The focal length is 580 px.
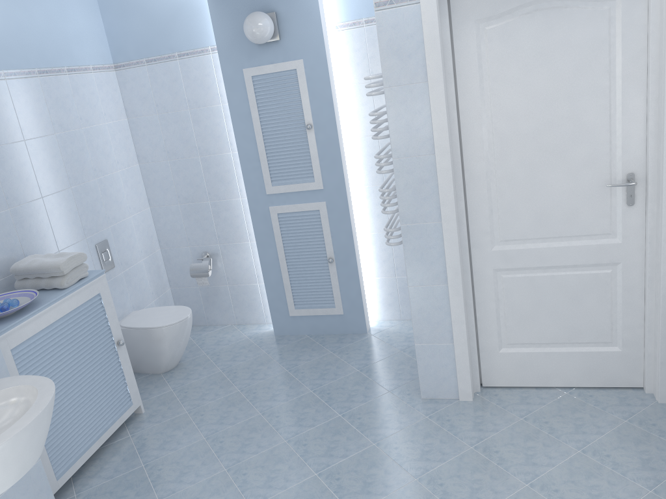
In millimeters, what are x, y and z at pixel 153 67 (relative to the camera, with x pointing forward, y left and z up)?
(3996, 1246, 1259)

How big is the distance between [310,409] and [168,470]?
804 mm

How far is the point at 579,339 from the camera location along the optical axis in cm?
296

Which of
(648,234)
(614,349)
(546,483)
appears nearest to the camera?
(546,483)

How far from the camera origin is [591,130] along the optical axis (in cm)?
262

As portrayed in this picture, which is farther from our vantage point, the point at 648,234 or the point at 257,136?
the point at 257,136

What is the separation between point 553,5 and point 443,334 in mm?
1635

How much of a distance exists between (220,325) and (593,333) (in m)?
2.76

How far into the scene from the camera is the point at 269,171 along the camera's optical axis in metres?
3.82

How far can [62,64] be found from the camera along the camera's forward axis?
358cm

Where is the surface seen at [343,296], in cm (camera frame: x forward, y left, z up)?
(399, -7, -33)

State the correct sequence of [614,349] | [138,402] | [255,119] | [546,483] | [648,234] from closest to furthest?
[546,483]
[648,234]
[614,349]
[138,402]
[255,119]

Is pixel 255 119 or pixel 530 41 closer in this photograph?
pixel 530 41

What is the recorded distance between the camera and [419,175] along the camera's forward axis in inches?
109

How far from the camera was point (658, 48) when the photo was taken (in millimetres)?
2411

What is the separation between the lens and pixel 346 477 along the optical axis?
2655mm

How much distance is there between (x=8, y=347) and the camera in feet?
8.43

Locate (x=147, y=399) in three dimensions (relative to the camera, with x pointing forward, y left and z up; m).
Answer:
(3.63, 1.16, -0.94)

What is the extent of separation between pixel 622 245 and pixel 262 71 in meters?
2.29

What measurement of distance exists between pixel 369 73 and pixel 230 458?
241cm

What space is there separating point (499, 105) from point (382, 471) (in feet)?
5.84

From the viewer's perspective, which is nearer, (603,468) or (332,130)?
(603,468)

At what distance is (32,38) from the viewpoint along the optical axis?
11.0 ft
